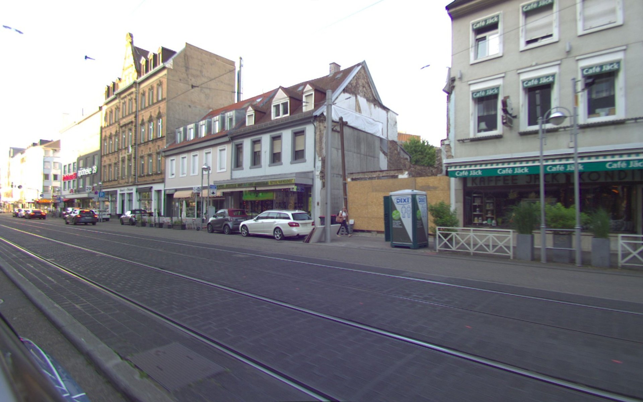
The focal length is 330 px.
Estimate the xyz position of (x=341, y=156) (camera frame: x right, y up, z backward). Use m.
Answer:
(1.49, 2.49, -19.62)

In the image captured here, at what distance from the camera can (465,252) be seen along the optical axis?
12.2 m

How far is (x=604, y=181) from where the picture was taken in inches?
472

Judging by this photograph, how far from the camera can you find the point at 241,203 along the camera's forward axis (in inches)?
1095

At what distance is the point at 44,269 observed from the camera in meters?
7.55

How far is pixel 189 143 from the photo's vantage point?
3186 centimetres

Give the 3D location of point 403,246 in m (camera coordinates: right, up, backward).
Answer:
(3.48, -1.80, -13.43)

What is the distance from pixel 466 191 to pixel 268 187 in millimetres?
11886

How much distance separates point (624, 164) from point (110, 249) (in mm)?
16934

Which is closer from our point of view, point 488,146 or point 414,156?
point 488,146

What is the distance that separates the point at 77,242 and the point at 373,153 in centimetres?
1907

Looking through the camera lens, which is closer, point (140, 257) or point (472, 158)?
point (140, 257)

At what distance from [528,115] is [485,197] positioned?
378 centimetres

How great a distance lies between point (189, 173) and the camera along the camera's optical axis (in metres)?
32.1

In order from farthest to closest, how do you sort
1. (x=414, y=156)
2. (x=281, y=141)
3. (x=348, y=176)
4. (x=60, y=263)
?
(x=414, y=156) → (x=281, y=141) → (x=348, y=176) → (x=60, y=263)

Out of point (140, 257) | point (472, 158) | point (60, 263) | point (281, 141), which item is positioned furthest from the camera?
point (281, 141)

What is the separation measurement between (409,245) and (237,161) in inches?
710

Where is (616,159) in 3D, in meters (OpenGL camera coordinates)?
(9.46, 1.24, -10.54)

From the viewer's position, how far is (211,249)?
1191 cm

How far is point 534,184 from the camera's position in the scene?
1340cm

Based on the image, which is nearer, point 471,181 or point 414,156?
point 471,181

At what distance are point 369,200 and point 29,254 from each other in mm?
14402

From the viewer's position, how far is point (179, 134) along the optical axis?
3565 centimetres
